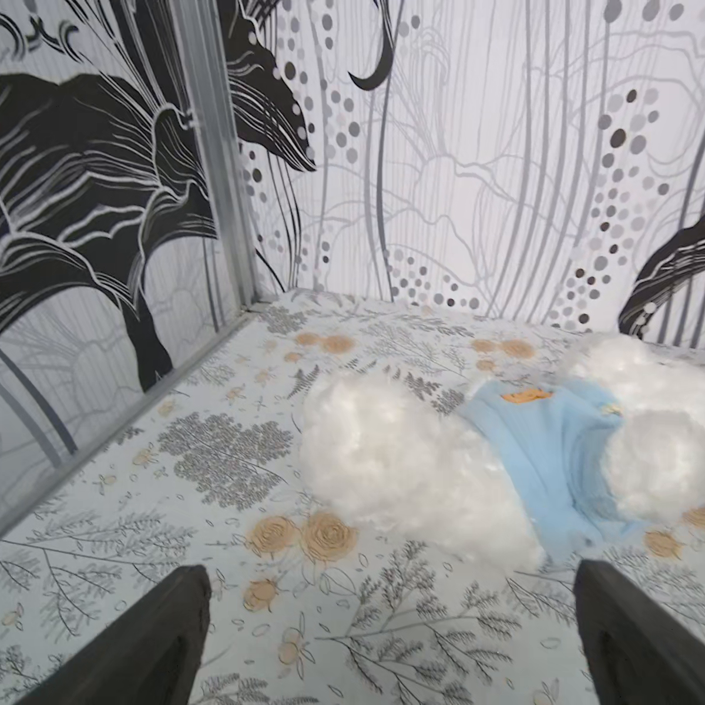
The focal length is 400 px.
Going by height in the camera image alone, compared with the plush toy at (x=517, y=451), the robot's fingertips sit lower.
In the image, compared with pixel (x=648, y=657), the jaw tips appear higher.
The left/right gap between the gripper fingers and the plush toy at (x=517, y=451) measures 76 mm right.
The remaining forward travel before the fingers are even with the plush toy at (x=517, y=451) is 117 mm.
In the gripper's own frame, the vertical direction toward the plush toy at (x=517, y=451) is down.
